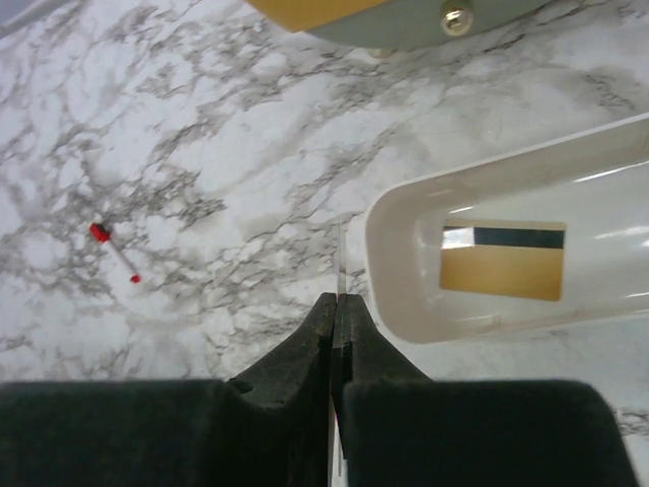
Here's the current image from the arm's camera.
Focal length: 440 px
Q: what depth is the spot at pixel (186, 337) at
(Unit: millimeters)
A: approx. 476mm
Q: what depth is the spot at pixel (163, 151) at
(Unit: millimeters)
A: approx. 515mm
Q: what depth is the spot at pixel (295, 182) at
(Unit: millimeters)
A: approx. 413mm
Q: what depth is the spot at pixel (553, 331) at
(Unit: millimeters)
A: approx. 288mm
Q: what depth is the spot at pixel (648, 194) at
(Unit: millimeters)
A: approx. 262mm
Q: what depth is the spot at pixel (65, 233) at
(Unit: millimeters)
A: approx. 610mm
